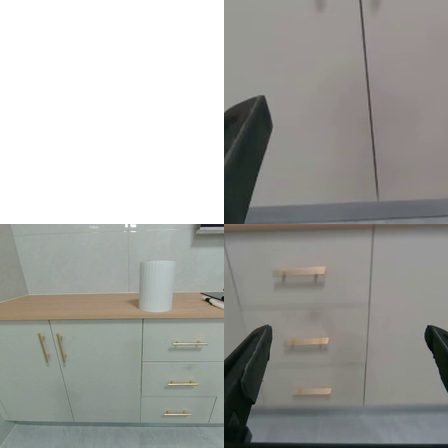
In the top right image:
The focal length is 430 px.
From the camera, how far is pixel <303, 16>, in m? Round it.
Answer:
The depth is 0.63 metres.
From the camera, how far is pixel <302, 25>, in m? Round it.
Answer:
The depth is 0.64 metres.
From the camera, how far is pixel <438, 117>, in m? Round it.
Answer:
The depth is 0.72 metres.
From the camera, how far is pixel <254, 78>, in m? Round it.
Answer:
The depth is 0.70 metres.
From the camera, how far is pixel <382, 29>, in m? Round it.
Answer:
The depth is 0.64 metres.
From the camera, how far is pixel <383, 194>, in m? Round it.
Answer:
The depth is 0.84 metres.
